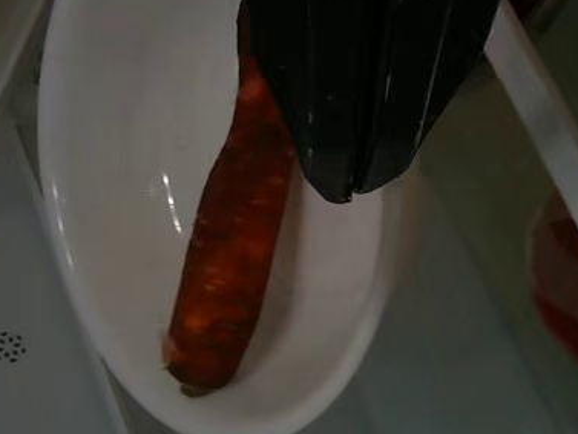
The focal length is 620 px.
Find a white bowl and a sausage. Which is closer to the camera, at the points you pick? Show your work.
White bowl: pixel (140, 62), depth ≈ 22.0 cm
Sausage: pixel (246, 192), depth ≈ 16.5 cm
Depths: 16.5 < 22.0
Answer: sausage
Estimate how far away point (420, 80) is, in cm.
7.5
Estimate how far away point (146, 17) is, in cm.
20.6
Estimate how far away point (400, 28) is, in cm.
6.9
